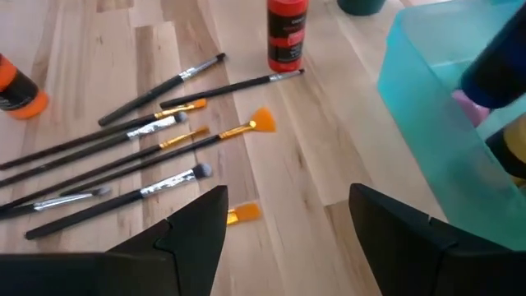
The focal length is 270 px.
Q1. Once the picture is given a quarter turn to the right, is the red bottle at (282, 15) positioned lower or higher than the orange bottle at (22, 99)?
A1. lower

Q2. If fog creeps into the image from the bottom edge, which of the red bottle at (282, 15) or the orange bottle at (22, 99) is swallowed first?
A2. the orange bottle

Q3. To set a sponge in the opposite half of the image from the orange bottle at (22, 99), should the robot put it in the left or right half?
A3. right

